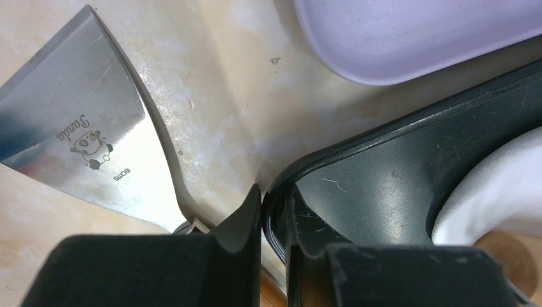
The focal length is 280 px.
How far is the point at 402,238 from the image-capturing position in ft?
0.595

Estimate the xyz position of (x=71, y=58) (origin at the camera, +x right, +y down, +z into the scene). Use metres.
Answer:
(-0.082, -0.038, 0.110)

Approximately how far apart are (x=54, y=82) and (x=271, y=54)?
0.092m

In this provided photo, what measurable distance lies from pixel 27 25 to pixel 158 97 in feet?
0.168

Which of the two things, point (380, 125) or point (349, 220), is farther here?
point (349, 220)

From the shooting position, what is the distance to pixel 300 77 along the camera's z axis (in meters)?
0.121

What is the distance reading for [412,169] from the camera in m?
0.152

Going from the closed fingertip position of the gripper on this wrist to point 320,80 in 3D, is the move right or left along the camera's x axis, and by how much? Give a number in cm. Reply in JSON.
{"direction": "right", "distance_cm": 2.0}

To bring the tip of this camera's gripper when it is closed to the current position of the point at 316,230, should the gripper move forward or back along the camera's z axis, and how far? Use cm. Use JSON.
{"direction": "back", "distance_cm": 5.9}

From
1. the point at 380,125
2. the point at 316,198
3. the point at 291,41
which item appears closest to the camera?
the point at 291,41

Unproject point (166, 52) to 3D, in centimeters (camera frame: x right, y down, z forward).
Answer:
(-4.4, -4.1, 11.2)

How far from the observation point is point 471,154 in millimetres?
149

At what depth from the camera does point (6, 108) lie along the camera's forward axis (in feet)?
0.387

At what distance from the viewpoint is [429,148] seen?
0.478 feet

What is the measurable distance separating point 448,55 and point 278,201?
10.4 centimetres

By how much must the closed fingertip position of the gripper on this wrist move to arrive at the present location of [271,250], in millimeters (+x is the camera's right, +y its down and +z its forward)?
(-3, 41, 23)

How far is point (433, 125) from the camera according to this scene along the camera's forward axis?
0.455 feet

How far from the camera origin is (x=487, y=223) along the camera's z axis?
0.534 ft

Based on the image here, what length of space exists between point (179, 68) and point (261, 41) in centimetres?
3.6

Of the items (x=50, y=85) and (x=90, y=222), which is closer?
(x=50, y=85)

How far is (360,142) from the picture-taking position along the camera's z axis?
0.452 feet

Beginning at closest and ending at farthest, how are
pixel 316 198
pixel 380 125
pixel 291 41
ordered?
pixel 291 41 → pixel 380 125 → pixel 316 198

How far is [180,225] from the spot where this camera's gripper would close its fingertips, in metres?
0.058

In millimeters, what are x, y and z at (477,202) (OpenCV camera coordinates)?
(115, 28, 155)

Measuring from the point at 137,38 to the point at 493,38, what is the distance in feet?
0.487

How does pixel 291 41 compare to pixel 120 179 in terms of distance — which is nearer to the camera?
pixel 291 41

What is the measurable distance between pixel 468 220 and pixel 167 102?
0.180 metres
